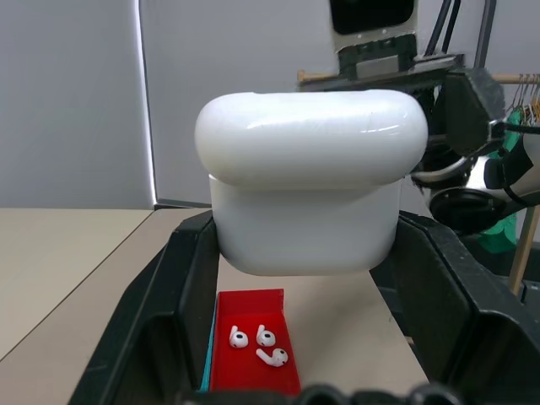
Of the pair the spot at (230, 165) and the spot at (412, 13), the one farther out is the spot at (412, 13).
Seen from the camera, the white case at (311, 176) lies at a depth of 0.074 m.
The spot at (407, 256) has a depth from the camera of 0.086 m.
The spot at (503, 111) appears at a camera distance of 0.095 m.
